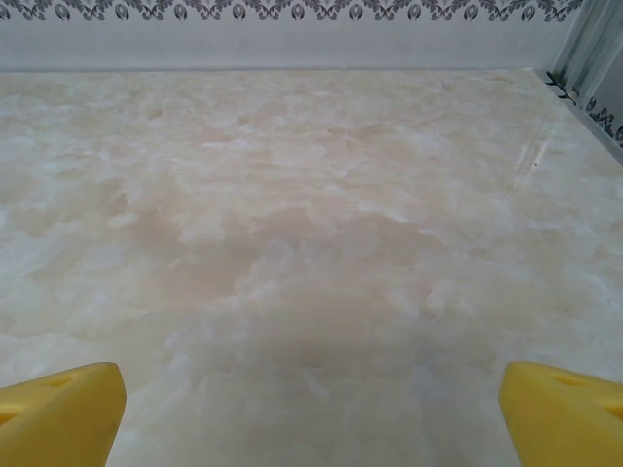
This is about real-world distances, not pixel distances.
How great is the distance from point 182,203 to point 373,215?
0.127 meters

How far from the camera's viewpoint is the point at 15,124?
32.1 centimetres

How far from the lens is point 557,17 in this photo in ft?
1.302

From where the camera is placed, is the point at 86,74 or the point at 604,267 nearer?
the point at 604,267

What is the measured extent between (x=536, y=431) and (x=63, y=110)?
1.314 feet

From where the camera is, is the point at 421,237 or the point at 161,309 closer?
the point at 161,309

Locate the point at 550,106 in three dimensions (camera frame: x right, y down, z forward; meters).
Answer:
(0.219, -0.120, 0.348)

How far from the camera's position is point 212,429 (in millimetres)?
161

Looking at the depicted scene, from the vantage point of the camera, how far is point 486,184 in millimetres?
272

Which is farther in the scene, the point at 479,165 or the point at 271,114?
the point at 271,114

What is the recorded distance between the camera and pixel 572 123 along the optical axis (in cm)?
33.0

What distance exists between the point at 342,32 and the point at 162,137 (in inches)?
8.91

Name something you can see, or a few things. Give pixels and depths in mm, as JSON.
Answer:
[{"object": "frame rail", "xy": [584, 49], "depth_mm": 399}]

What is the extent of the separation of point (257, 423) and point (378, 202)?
0.155 m

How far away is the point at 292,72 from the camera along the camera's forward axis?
0.387 metres

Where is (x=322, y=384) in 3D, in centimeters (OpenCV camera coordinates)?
(0.5, 6.7, 17.5)

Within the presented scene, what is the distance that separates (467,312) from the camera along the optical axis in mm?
201

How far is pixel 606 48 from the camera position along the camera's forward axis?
38.5cm
